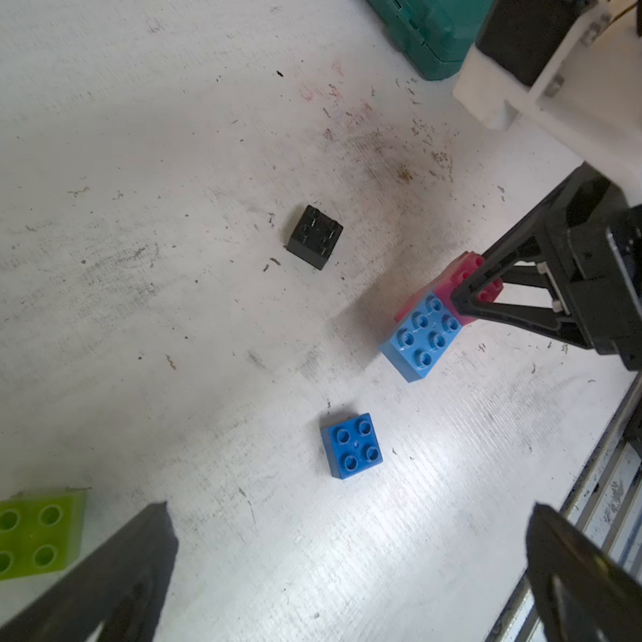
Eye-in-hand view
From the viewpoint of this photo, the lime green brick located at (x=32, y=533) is 167 millimeters away.
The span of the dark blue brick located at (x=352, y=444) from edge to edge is 35 millimeters.
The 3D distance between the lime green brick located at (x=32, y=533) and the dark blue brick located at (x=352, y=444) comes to 166 millimeters.
